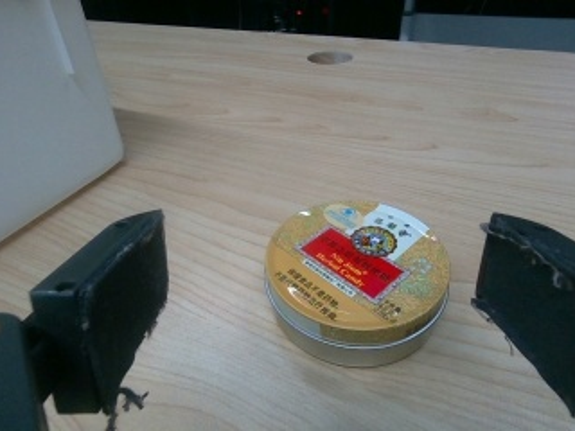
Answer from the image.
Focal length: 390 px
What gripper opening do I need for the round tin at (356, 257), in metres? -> 0.065 metres or so.
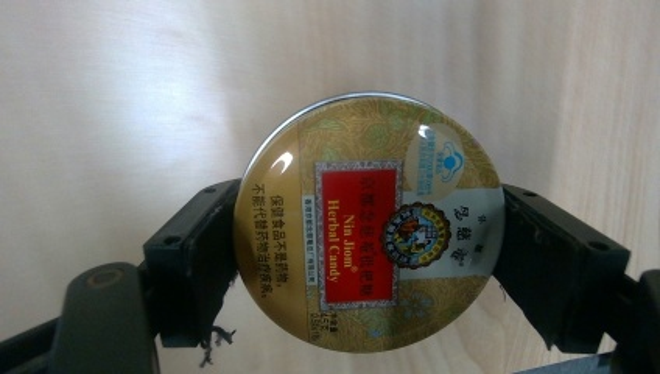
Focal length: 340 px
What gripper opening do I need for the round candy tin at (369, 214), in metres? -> 0.067 metres or so.
